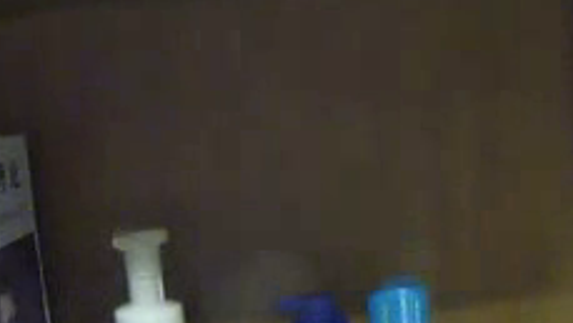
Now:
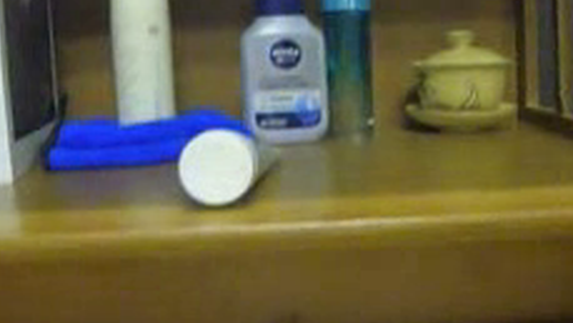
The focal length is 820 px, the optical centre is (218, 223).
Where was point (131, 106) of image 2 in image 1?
out of view
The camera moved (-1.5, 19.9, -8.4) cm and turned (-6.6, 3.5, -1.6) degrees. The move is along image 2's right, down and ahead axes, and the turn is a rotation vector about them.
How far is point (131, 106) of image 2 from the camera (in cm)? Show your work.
In image 1: out of view, so can't triangulate
Estimated depth ≈ 58.8 cm
